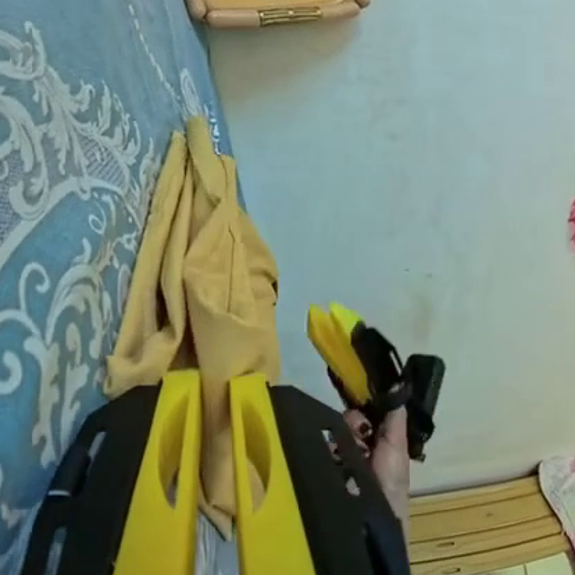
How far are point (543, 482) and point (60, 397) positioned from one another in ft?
8.758

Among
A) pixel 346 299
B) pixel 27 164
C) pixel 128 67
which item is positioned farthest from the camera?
pixel 346 299

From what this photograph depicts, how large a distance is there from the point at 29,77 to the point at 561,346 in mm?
1872

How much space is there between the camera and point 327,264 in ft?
3.966

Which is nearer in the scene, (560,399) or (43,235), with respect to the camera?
(43,235)

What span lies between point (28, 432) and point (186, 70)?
0.615 metres

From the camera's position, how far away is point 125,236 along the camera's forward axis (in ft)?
0.792

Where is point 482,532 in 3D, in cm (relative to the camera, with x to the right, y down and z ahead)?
(116.1, 126.1, 177.1)

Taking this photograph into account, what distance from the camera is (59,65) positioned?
182 millimetres

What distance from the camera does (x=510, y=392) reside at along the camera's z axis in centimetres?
161.1

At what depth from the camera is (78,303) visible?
16.0cm

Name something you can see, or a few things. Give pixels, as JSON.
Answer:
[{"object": "yellow shirt", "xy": [207, 265]}]

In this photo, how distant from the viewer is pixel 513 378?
1.559m

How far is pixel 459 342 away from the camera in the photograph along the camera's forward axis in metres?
1.422

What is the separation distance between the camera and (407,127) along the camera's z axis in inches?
39.67

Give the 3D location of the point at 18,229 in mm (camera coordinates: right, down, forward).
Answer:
(-100, -28, 128)

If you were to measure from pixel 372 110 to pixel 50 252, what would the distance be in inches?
39.28

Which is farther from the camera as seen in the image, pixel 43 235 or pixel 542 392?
pixel 542 392
